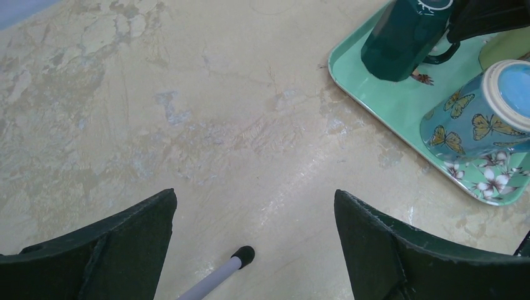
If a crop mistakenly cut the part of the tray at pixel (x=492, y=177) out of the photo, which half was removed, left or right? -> Right
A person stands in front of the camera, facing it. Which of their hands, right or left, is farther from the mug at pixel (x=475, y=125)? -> Right
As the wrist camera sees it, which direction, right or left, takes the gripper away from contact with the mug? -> Left
